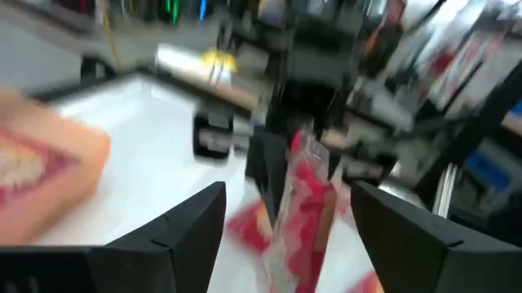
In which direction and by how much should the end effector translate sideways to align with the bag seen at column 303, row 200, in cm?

0.7 centimeters to the right

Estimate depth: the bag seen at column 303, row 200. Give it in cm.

around 10.9 centimeters

